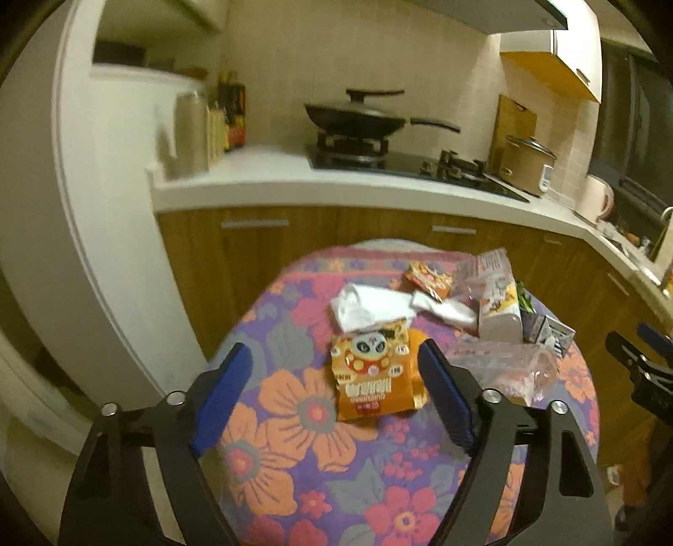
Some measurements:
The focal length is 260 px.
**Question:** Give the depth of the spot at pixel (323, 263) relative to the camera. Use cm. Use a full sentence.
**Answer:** The camera sees the spot at pixel (323, 263) at a depth of 42.8 cm.

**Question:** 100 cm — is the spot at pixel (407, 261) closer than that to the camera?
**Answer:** yes

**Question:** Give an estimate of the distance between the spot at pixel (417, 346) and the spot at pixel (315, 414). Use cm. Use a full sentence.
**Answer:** Taking depth into account, the spot at pixel (417, 346) and the spot at pixel (315, 414) are 12.9 cm apart.

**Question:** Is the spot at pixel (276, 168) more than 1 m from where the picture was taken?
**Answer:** no

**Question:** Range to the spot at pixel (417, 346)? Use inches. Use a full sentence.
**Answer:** Seen from the camera, the spot at pixel (417, 346) lies at a depth of 10.4 in.

